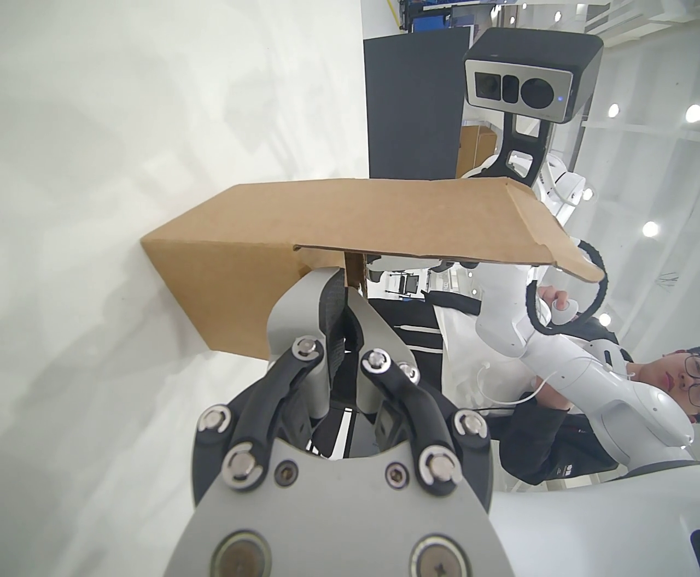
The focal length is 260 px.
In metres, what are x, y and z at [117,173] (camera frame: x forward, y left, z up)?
(0.107, 0.097, 0.051)

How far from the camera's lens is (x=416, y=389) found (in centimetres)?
7.8

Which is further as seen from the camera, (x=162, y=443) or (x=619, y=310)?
(x=619, y=310)

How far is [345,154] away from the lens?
391 millimetres

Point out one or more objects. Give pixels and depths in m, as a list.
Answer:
- carton (350,218): 0.112 m

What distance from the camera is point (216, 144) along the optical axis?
0.158 metres

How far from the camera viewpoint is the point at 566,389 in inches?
17.46

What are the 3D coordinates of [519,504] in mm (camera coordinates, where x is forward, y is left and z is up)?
(330, -242, -290)

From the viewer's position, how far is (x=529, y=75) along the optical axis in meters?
0.128

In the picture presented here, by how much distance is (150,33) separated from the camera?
0.109 m

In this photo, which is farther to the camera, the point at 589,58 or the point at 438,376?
the point at 438,376

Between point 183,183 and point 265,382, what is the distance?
123 mm

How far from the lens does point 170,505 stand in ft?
0.464

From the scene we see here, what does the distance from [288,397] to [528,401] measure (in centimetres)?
76.8

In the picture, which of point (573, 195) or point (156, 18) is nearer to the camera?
point (156, 18)

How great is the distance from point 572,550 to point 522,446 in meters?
0.413

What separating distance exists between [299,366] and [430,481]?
47mm

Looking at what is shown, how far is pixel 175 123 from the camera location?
13.0 cm
